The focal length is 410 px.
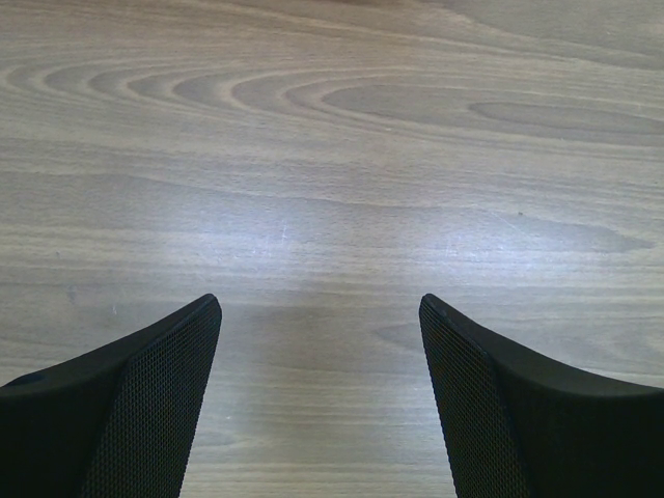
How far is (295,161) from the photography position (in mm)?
253

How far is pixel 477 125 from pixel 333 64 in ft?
0.330

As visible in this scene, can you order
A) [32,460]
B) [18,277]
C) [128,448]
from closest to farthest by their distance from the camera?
[32,460], [128,448], [18,277]

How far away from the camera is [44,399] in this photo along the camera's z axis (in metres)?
0.062

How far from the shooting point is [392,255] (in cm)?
25.3

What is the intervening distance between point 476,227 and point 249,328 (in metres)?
0.155

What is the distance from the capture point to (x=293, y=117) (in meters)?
0.254

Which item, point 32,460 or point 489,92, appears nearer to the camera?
point 32,460

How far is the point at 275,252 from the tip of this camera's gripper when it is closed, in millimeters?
105

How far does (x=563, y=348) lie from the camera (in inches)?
10.11

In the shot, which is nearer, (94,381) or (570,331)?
(94,381)

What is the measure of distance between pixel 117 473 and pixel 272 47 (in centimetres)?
24.8

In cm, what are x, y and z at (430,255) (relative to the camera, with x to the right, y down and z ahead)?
(6.0, 0.1, 25.4)

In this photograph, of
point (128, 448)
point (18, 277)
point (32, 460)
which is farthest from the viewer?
point (18, 277)

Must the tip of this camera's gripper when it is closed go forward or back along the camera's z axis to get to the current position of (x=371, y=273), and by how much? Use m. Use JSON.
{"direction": "forward", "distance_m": 0.102}

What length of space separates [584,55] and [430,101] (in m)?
0.113

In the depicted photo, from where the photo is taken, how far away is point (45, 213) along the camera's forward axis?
0.241 meters

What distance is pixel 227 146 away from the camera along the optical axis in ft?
0.821

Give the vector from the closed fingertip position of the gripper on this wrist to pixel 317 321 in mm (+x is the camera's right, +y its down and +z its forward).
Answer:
(-4, 22, 98)

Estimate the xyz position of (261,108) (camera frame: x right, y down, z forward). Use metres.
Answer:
(-0.045, -0.091, 0.253)

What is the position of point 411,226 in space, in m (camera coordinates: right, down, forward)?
(0.048, -0.017, 0.255)

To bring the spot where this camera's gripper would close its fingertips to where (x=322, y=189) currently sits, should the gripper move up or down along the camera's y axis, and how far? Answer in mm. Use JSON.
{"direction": "up", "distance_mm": 59}

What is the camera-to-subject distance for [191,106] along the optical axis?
0.822 feet

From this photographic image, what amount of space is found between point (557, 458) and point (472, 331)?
1.84 inches

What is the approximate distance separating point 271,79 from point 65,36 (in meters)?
0.128

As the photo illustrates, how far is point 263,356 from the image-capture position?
9.60 inches

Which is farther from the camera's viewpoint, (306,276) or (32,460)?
(306,276)
